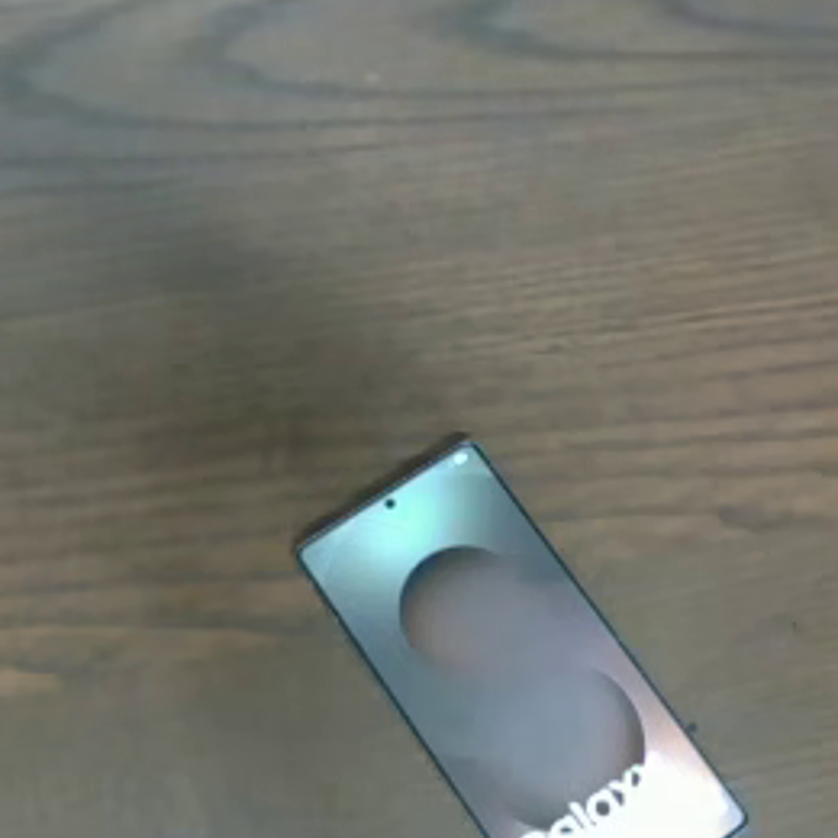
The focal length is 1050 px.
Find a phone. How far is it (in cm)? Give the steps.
Position in the image: (597, 804)
Edge pixels: (429, 754), (606, 626)
Size in pixels = sqrt((606 - 429)^2 + (754 - 626)^2) = 218 px
Real size: about 7.4 cm
Depth = focal length * real size / size in pixels = 1050 * 7.4 / 218 = 35.6 cm
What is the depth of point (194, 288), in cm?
40.2
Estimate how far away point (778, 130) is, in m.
0.442
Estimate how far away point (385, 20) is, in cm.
44.7
